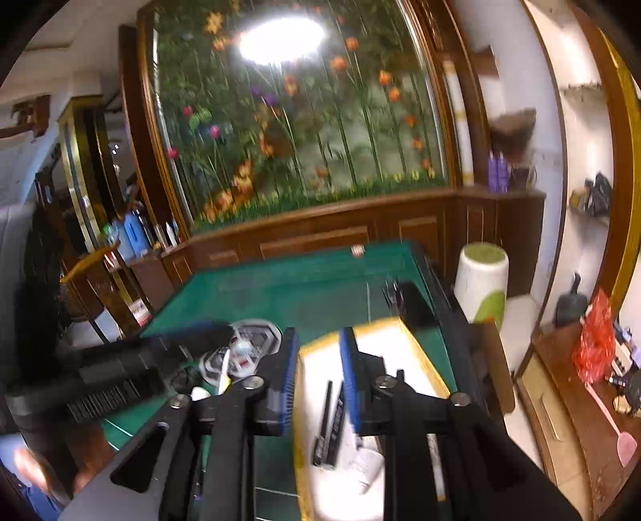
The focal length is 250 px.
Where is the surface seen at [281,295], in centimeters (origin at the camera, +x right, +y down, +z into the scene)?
(-9.6, 6.5, 62.0)

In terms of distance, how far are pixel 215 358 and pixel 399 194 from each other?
1229mm

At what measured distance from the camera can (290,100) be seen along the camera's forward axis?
1133 millimetres

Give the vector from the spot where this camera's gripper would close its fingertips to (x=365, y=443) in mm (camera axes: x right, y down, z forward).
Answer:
(55, 176, 116)

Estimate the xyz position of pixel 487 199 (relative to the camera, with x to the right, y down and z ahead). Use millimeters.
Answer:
(913, -383, 1069)

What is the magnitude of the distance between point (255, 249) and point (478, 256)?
4.146ft

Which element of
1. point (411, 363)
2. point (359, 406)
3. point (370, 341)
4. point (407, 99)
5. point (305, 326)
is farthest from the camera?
point (407, 99)

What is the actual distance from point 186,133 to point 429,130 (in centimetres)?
149.7

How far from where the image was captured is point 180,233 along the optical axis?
1554 mm

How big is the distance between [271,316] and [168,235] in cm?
146.4

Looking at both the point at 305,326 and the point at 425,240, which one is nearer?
the point at 305,326

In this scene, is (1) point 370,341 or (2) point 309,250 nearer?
(1) point 370,341

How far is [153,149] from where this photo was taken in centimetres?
127.8

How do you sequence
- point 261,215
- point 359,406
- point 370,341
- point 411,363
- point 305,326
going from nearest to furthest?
point 359,406, point 411,363, point 370,341, point 305,326, point 261,215

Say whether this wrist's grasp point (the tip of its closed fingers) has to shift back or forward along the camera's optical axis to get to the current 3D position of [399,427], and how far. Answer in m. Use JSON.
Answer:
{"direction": "back", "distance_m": 0.075}

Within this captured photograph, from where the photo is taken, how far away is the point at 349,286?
0.587 meters

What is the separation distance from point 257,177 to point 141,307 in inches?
50.93

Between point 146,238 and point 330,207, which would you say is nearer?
point 330,207

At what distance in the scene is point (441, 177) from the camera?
1.220 m

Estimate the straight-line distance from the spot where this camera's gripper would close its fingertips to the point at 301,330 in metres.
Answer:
0.367

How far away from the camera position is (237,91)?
110.4 centimetres

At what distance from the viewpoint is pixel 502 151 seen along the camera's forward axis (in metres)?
1.005

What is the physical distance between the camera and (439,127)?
3.598 feet

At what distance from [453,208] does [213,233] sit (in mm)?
1490

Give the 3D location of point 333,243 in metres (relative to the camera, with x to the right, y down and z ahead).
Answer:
(0.085, -0.156, 1.424)

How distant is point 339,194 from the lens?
4.450ft

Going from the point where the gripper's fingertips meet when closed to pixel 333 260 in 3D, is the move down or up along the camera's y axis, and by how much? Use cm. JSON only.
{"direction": "up", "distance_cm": 6.5}
